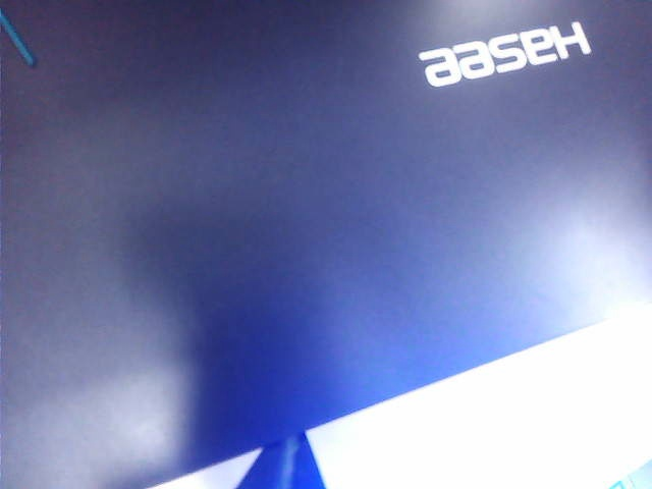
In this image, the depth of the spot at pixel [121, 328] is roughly 3.4 in.
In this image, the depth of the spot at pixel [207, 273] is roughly 3.6 in.
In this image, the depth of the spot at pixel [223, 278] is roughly 3.6 in.
